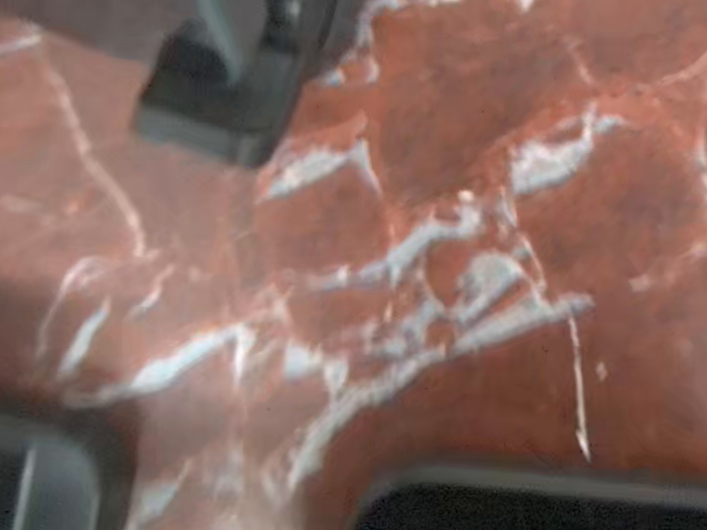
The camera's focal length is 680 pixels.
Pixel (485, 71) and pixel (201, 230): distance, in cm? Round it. About 5 cm apart.
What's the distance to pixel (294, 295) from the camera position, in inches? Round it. I'd say 4 in.
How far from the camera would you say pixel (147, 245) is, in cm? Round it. Maybe 11 cm.
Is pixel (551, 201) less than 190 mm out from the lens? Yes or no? yes
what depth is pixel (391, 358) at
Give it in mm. Around 106 mm.
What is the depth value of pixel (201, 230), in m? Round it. Somewhere near 0.11 m.
